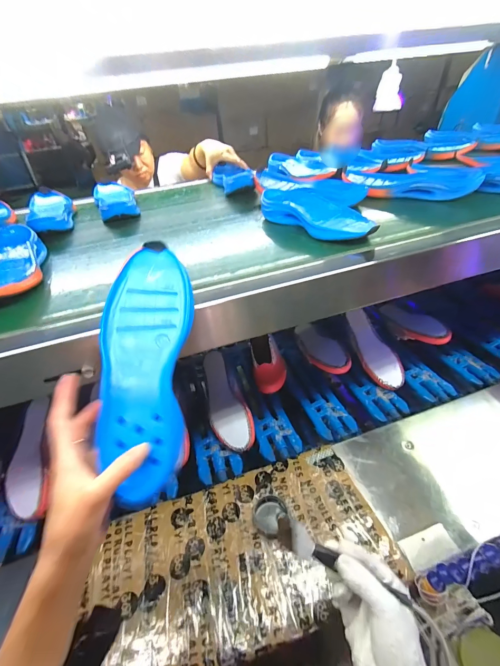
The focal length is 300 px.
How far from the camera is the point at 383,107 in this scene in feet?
3.695

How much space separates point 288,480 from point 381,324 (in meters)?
0.537

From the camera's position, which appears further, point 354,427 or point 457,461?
point 457,461

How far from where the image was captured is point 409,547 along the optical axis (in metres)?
0.485

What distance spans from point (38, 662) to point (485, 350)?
1098 millimetres

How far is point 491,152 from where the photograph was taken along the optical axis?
0.908 m

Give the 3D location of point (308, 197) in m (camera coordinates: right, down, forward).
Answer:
(0.118, -0.273, 0.611)

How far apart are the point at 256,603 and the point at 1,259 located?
26.76 inches

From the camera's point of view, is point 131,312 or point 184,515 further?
point 184,515

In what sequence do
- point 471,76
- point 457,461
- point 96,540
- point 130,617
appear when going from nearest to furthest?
point 96,540, point 130,617, point 457,461, point 471,76

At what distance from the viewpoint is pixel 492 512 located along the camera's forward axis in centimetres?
79.5

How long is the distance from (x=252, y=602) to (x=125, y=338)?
43.0cm

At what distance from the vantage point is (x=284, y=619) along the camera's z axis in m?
0.433

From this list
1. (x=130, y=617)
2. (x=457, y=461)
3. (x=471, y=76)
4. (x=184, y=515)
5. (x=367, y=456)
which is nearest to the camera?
(x=130, y=617)

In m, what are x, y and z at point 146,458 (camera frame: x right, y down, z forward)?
(-0.105, 0.128, 0.310)

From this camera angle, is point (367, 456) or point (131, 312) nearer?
point (131, 312)

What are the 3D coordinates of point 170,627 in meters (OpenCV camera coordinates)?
(-0.115, 0.426, 0.439)

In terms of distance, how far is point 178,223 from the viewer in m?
0.662

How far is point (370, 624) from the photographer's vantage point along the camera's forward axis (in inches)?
12.97

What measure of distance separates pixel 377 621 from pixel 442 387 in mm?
584

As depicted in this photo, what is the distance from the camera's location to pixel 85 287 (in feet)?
1.699

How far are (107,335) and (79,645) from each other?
30.7cm

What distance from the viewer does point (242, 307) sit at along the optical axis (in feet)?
2.866
